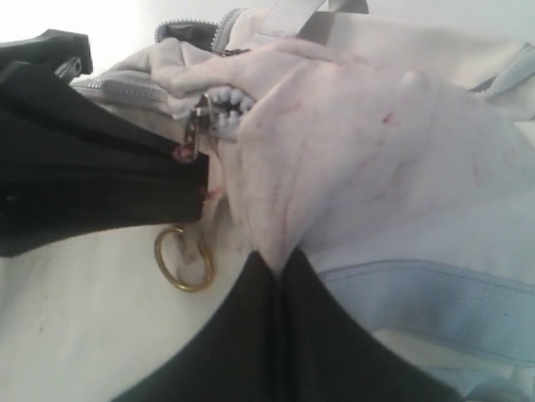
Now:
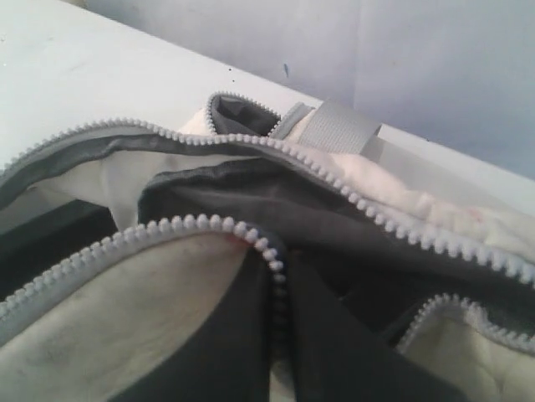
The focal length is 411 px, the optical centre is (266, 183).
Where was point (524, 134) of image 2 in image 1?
out of view
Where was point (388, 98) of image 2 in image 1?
out of view
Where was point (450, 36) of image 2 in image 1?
out of view
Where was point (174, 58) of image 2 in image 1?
out of view
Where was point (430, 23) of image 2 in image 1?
out of view
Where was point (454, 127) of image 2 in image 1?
out of view
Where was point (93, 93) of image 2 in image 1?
out of view
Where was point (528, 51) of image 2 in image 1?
out of view
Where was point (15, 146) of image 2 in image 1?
out of view
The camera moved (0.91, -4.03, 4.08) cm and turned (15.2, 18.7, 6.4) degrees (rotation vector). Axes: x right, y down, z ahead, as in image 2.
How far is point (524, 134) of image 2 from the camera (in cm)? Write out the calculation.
Same point in image 1: out of view, so can't triangulate
Depth by eye ≈ 32.3 cm
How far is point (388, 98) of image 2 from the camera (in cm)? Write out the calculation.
Same point in image 1: out of view, so can't triangulate
Depth by eye ≈ 36.3 cm
